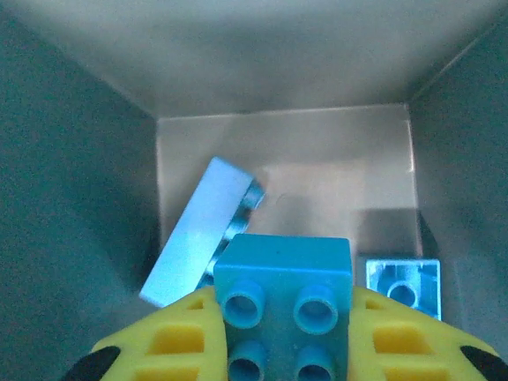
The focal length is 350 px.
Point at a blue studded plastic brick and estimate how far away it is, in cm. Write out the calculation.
Position in the image: (285, 287)
Opposite edges: (221, 310), (348, 310)
Apparent size = 348 - 221 = 127 px
Actual size: about 2.7 cm
Depth = focal length * actual size / apparent size = 350 * 2.7 / 127 = 7.4 cm
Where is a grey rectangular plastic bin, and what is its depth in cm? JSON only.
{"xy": [444, 171], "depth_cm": 14.5}
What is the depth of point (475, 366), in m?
0.056
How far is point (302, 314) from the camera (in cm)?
7.1
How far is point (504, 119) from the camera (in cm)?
10.5
